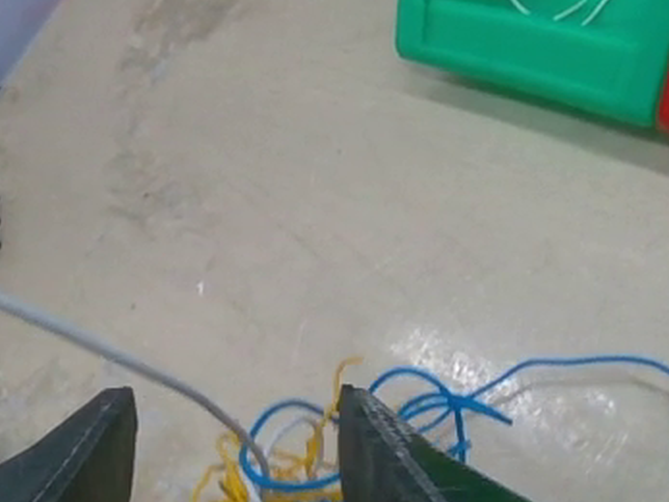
Looking through the camera, pixel (222, 365) is about 14.1 in away.
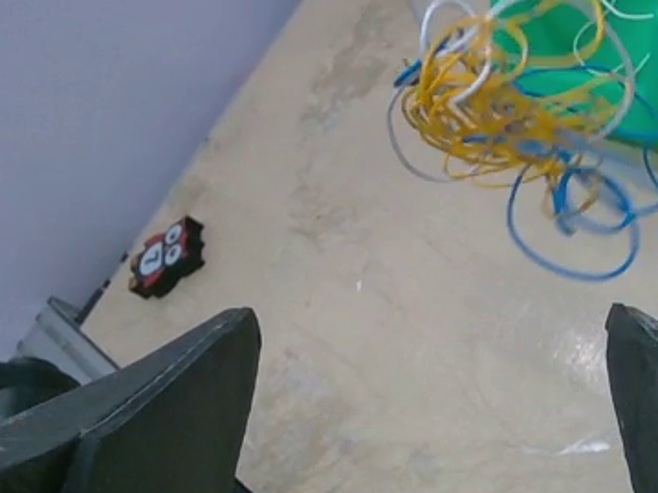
Looking through the camera, pixel (495, 462) is about 13.9 in away.
